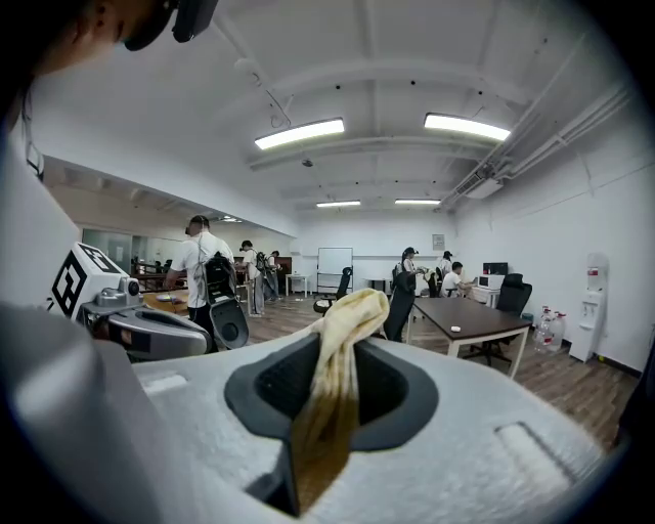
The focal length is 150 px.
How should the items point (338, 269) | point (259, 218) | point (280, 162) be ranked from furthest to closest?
1. point (338, 269)
2. point (259, 218)
3. point (280, 162)

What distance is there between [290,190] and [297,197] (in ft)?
1.042

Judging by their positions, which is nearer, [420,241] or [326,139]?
[326,139]

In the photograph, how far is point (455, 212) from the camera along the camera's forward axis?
4.681 m

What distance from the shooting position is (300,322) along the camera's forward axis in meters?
3.218

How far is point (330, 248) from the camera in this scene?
5.628 metres

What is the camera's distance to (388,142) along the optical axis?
2.634 meters

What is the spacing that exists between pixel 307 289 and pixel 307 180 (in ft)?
12.695

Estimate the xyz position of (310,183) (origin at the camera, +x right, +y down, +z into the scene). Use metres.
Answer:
(-0.584, -2.258, 4.381)

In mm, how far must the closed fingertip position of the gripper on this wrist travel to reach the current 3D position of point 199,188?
3430

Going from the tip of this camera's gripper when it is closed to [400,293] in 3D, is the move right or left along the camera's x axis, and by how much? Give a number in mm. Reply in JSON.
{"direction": "right", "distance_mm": 672}

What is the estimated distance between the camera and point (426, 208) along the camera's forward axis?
16.324 feet

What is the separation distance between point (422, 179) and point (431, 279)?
288.7 cm

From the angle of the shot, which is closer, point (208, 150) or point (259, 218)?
point (208, 150)

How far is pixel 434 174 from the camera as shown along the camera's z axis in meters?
3.447

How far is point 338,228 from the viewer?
5.693 m

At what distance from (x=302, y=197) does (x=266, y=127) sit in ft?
8.568

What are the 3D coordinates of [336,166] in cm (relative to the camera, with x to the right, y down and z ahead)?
(15.5, -232.9, 356.9)

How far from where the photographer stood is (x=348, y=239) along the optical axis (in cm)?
561.2

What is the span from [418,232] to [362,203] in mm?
2277

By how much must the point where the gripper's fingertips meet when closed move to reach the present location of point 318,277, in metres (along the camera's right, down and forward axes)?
(-0.415, 0.672, 5.665)

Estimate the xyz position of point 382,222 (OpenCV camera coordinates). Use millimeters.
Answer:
(1894, -1308, 5387)

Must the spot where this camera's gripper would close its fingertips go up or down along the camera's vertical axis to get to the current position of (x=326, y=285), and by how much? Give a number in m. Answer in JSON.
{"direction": "down", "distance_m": 0.930}

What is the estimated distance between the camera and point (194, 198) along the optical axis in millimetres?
2135

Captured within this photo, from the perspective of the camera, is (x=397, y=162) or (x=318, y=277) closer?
(x=397, y=162)

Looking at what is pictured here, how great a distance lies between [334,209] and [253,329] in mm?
4747

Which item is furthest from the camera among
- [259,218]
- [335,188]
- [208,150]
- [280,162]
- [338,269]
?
[338,269]
